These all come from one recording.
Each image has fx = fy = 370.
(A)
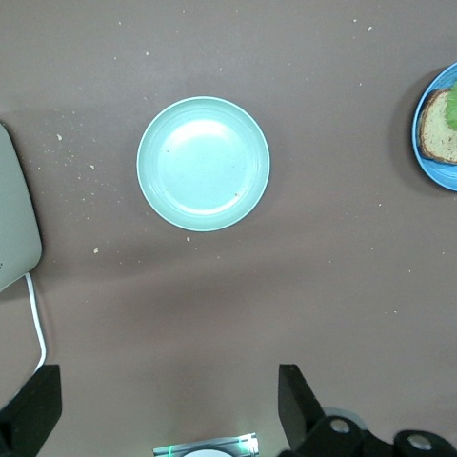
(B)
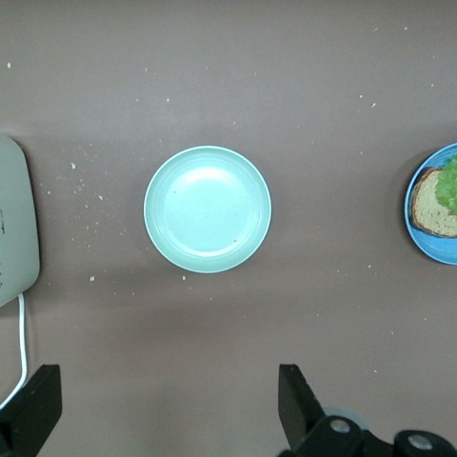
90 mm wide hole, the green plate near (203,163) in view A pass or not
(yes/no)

no

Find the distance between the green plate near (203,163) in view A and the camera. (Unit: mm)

567 mm

